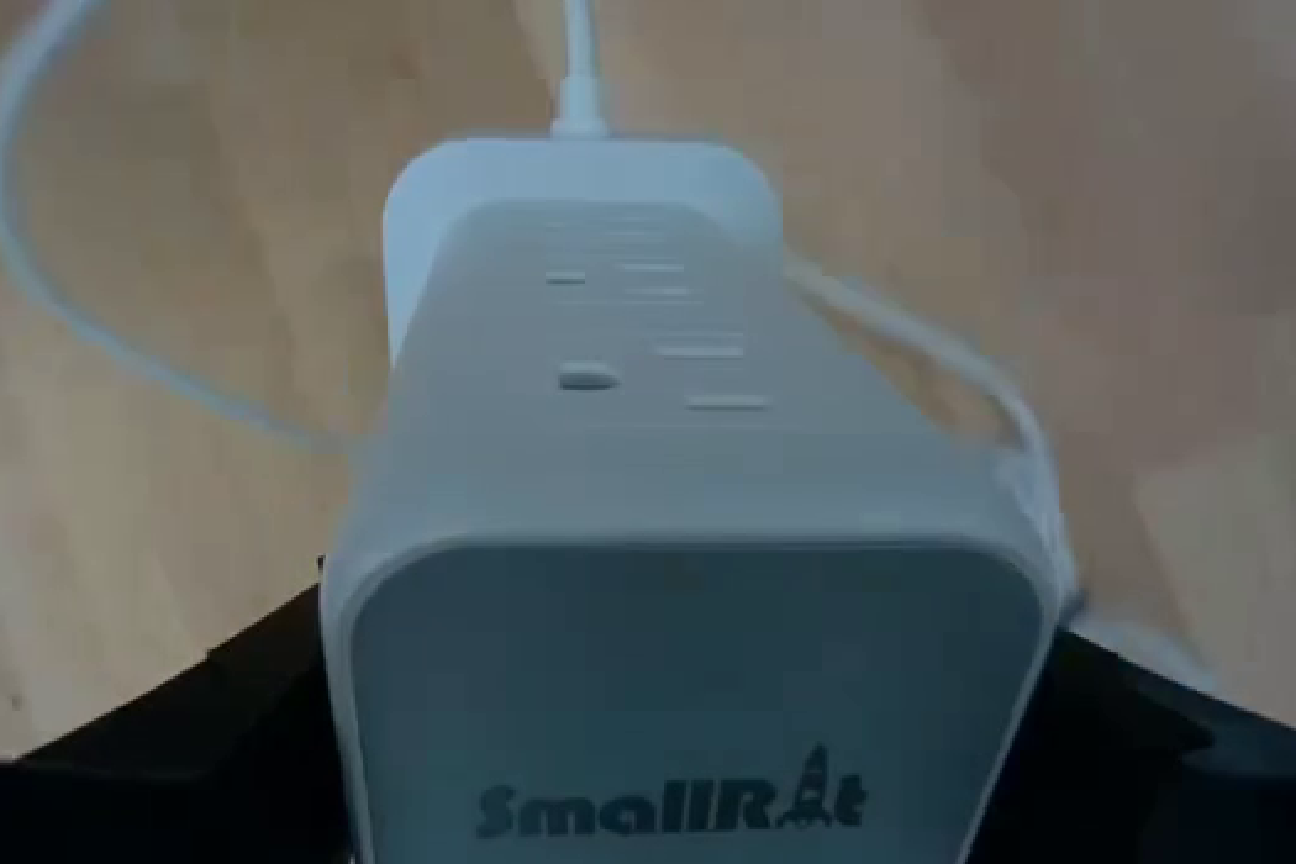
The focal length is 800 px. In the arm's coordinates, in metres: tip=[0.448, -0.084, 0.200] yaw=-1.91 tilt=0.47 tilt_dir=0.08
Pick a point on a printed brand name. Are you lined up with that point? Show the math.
Printed brand name: pixel (670, 803)
Spot straight below the gripper: (625, 591)
Error right in the picture: about 0.008 m
Error up in the picture: about -0.014 m
Picture right, in the arm's axes = (cos(yaw), sin(yaw)) = (cos(-1.91), sin(-1.91)) = (-0.333, -0.943)
Picture up, in the arm's axes = (-sin(yaw), cos(yaw)) = (0.943, -0.333)
Move = error right * picture right + error up * picture up = 0.008 * (-0.333, -0.943) + (-0.014) * (0.943, -0.333) = (-0.016, -0.003) m
New position = tip + move = (0.448, -0.084) + (-0.016, -0.003) = (0.432, -0.087) m
Length of the move = sqrt((-0.016)^2 + (-0.003)^2) = 0.016 m
Lined up (within 0.02 m)? 0.016 < 0.02, so yes
